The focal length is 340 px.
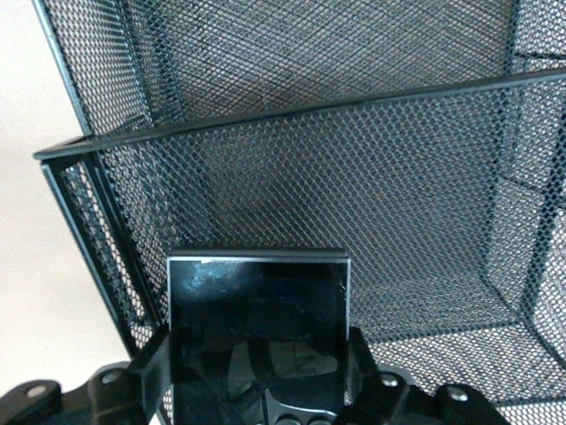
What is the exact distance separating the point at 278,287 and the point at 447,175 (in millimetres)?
199

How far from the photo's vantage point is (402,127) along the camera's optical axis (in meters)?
0.258

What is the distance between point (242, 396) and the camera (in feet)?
0.457

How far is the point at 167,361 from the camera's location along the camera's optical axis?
0.142 meters

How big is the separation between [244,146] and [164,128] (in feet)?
0.491

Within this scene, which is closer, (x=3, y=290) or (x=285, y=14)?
(x=285, y=14)

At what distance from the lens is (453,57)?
24.0 centimetres

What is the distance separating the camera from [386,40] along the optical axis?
0.235 m

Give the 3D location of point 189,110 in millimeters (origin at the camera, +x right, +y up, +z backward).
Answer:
(-69, 75, -248)

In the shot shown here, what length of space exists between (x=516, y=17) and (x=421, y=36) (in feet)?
0.209

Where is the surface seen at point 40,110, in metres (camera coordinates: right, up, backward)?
(-0.178, 0.075, -0.246)

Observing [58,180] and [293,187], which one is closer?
[58,180]

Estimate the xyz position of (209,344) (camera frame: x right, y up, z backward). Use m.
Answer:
(-0.031, -0.054, -0.140)

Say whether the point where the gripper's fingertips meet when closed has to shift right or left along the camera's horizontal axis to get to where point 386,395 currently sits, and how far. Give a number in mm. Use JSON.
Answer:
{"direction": "right", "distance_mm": 41}

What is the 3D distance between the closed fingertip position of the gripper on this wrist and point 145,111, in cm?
13.9

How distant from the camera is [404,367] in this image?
245mm

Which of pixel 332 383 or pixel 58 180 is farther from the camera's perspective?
pixel 332 383

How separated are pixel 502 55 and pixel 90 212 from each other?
0.277 meters

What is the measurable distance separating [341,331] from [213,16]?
0.690 feet

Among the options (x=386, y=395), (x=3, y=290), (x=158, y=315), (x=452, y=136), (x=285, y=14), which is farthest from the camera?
(x=3, y=290)

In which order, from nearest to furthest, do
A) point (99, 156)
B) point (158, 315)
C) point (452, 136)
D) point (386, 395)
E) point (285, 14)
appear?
point (386, 395)
point (99, 156)
point (158, 315)
point (285, 14)
point (452, 136)

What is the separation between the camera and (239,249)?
0.142m

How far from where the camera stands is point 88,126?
0.434 ft

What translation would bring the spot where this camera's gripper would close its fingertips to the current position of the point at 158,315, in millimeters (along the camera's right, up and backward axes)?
(-52, 9, -5)

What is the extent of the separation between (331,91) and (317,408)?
0.658 feet

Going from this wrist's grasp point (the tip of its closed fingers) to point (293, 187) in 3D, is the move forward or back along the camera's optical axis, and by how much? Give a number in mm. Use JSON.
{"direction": "forward", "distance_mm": 110}

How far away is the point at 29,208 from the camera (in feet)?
0.904
